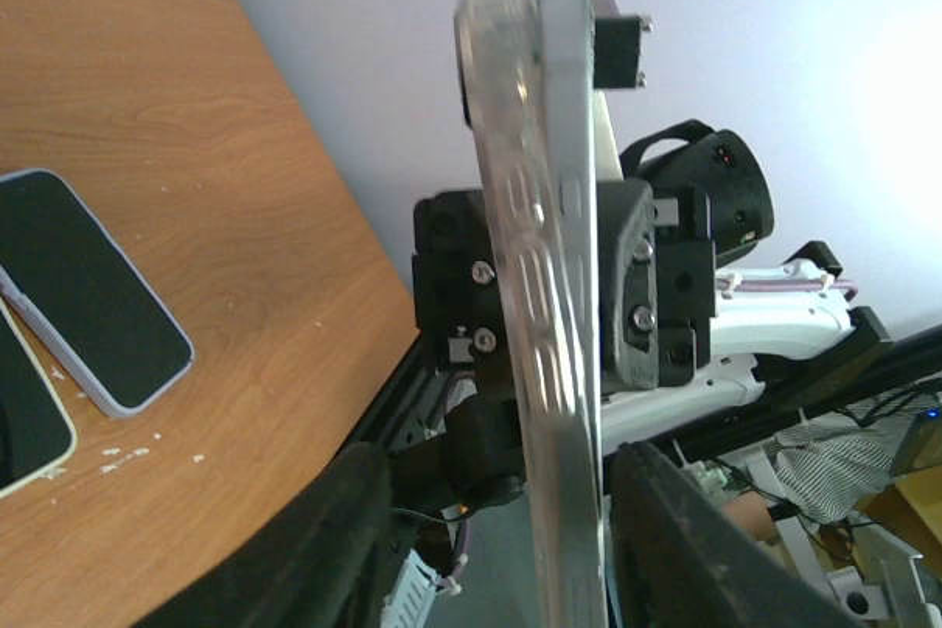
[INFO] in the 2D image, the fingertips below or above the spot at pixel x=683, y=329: below
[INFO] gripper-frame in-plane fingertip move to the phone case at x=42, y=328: left by 246 mm, down by 99 mm
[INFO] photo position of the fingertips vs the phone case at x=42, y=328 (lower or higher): lower
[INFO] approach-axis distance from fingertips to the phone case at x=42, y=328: 203 mm
